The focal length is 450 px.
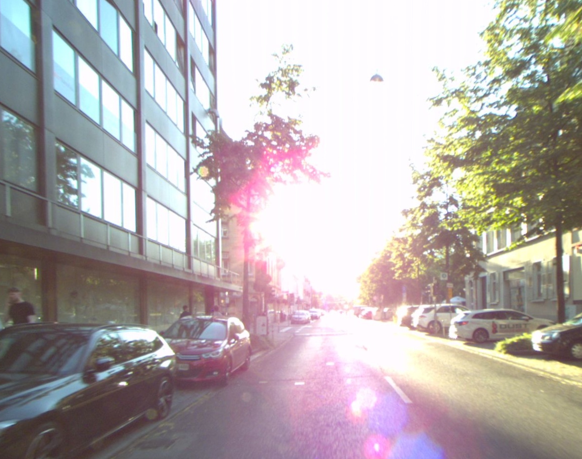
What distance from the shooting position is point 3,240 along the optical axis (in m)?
9.24

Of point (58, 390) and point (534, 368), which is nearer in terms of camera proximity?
point (58, 390)

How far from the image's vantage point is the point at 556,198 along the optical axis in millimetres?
11976

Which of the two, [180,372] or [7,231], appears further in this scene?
[7,231]

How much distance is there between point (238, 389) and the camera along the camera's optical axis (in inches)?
383

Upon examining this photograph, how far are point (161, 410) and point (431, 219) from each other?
2557cm

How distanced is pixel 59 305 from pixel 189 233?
1197 cm

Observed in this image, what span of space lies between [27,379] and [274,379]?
6075mm

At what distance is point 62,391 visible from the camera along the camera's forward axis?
4.56 metres

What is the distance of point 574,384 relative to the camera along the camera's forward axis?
8926 millimetres

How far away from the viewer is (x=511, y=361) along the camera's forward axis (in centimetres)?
1267

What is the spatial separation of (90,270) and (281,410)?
9201 mm

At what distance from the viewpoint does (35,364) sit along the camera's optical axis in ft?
19.2

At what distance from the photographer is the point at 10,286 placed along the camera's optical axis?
11.2m

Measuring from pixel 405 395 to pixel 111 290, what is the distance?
453 inches

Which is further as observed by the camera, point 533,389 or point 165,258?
point 165,258

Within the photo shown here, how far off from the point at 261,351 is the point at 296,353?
1.37 meters

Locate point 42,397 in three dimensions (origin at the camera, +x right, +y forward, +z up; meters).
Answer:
(-2.36, 4.32, -1.61)

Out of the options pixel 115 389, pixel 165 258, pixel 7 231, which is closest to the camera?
pixel 115 389

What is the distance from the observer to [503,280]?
3147cm

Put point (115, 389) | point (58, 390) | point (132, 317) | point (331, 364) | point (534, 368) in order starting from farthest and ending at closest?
point (132, 317), point (331, 364), point (534, 368), point (115, 389), point (58, 390)

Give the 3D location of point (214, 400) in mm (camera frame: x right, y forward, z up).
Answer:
(-1522, 8758, -3425)

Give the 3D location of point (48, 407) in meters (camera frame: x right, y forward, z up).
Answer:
(-2.26, 4.21, -1.68)
